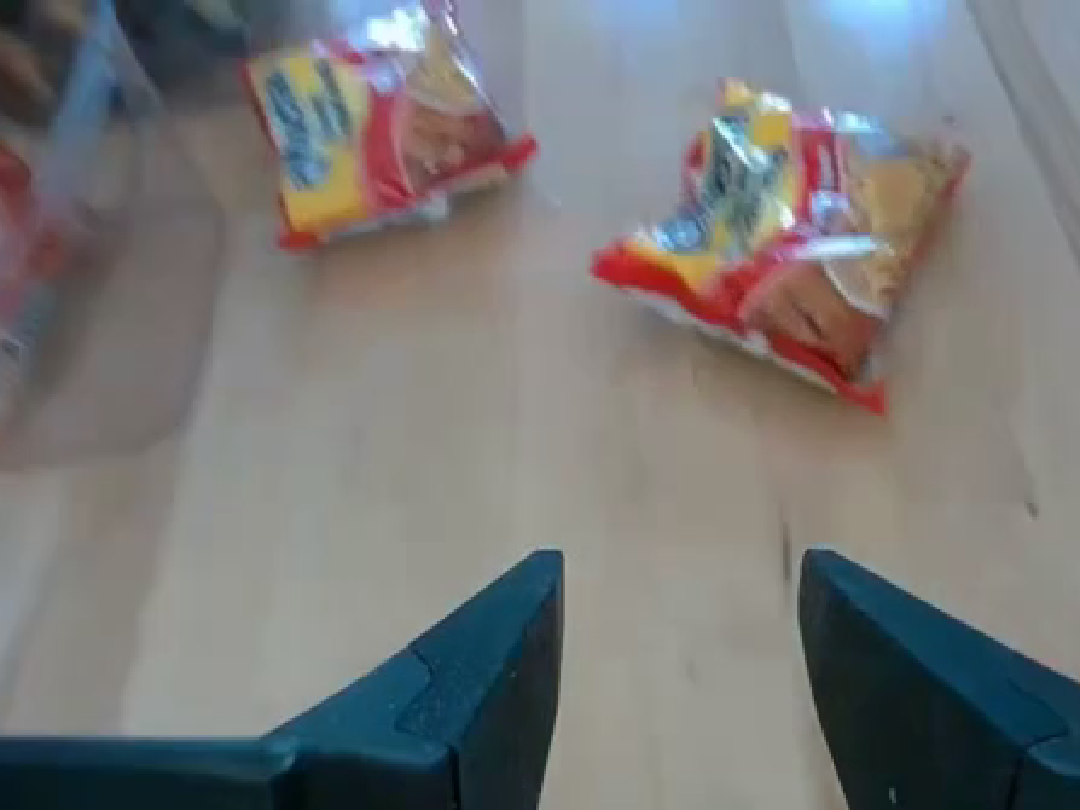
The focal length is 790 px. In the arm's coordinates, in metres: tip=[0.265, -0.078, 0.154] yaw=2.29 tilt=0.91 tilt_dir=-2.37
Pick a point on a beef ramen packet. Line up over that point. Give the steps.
Beef ramen packet: pixel (392, 136)
Where the gripper would land: (673, 776)
Error right in the picture ≈ -0.115 m
Error up in the picture ≈ 0.260 m
Picture right, in the arm's axes = (cos(yaw), sin(yaw)) = (cos(2.29), sin(2.29)) = (-0.659, 0.752)
Picture up, in the arm's axes = (-sin(yaw), cos(yaw)) = (-0.752, -0.659)
Move = error right * picture right + error up * picture up = -0.115 * (-0.659, 0.752) + 0.260 * (-0.752, -0.659) = (-0.120, -0.258) m
New position = tip + move = (0.265, -0.078) + (-0.120, -0.258) = (0.145, -0.336) m
Length of the move = sqrt((-0.120)^2 + (-0.258)^2) = 0.285 m
Lined up before moving (within 0.02 m)? 0.285 >= 0.02, so no
